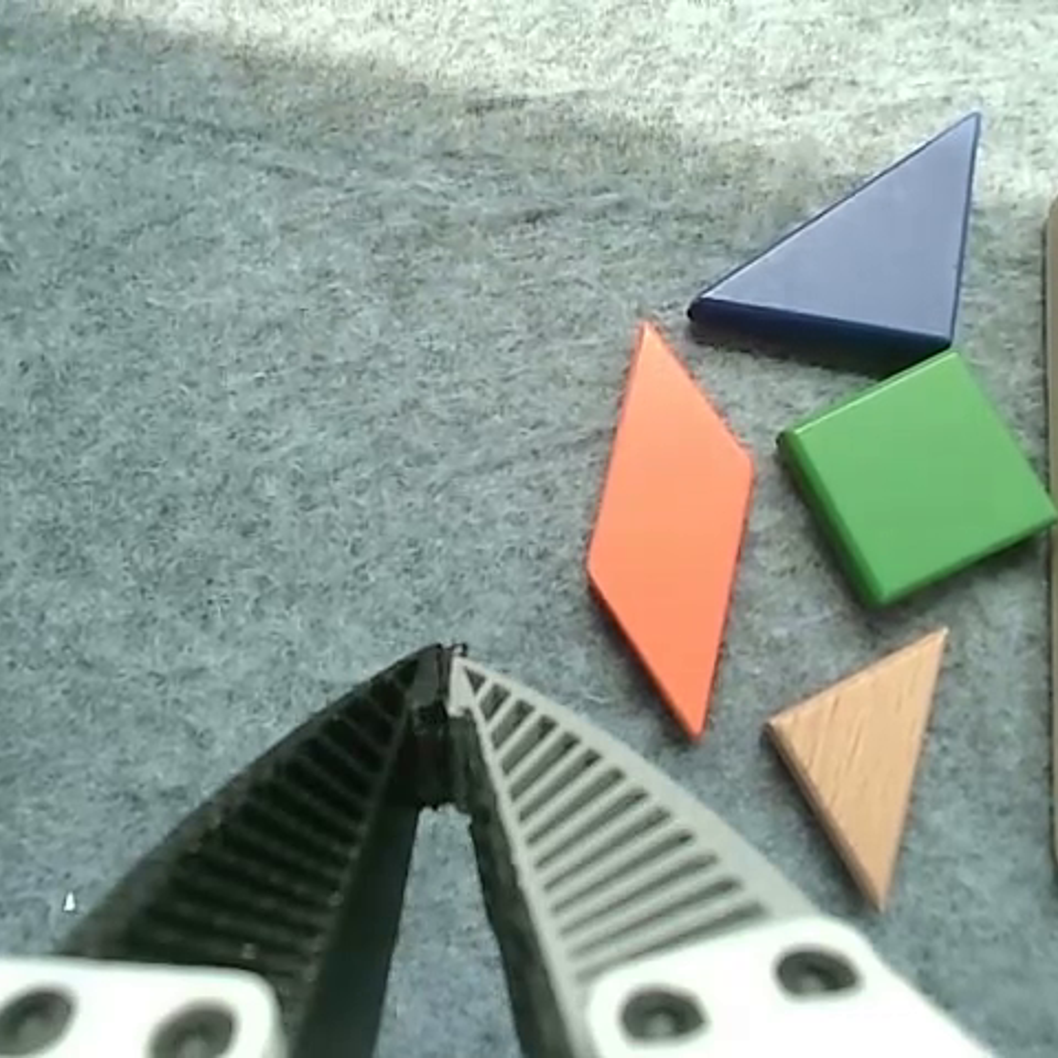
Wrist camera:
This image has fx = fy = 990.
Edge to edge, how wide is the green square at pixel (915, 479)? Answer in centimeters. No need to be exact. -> roughly 4 centimeters
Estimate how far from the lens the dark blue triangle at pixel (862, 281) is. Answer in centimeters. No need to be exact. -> roughly 18 centimeters
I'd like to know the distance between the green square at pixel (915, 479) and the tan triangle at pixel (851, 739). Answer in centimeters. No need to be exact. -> roughly 5 centimeters
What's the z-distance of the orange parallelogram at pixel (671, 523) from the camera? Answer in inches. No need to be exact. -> roughly 7 inches
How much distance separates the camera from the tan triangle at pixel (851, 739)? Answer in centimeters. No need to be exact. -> roughly 17 centimeters
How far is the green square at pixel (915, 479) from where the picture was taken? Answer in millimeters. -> roughly 174 millimeters
